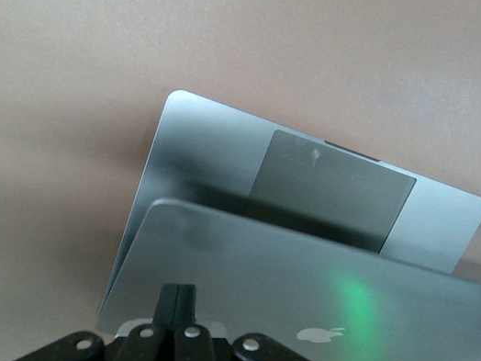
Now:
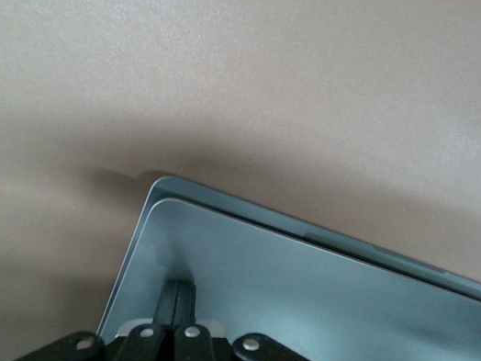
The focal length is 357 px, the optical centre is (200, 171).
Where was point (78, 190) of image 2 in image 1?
[117, 102]
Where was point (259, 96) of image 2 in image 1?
[239, 32]
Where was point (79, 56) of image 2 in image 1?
[115, 7]
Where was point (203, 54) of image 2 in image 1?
[199, 3]
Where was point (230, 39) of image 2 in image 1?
out of view
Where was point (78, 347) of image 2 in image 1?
on the gripper
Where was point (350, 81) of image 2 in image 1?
[303, 19]
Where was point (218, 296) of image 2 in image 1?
[215, 176]
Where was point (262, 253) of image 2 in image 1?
[245, 144]
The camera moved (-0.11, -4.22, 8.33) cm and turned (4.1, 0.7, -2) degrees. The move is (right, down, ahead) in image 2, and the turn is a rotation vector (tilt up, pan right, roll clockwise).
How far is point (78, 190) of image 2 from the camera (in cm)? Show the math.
In image 1: (117, 102)
Lens distortion: small
With the camera's turn undone = (117, 102) rotated by (-4.1, -0.7, 2) degrees = (115, 125)
Disparity in y = 125 - 190 = -65 px
Pixels from centre = 125 - 171 = -46 px
Depth = (focal length * move down - pixels from centre * move ahead) / disparity = (357 * (-4.22) - (-46) * 8.33) / (-65) = (-1506.54 - (-383.18)) / (-65) = -1123.36 / (-65) = 17.3 cm
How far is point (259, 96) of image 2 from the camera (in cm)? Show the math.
In image 1: (239, 32)
Lens distortion: small
With the camera's turn undone = (239, 32) rotated by (-4.1, -0.7, 2) degrees = (238, 62)
Disparity in y = 62 - 96 = -34 px
Pixels from centre = 62 - 171 = -109 px
Depth = (focal length * move down - pixels from centre * move ahead) / disparity = (357 * (-4.22) - (-109) * 8.33) / (-34) = (-1506.54 - (-907.97)) / (-34) = -598.57 / (-34) = 17.6 cm
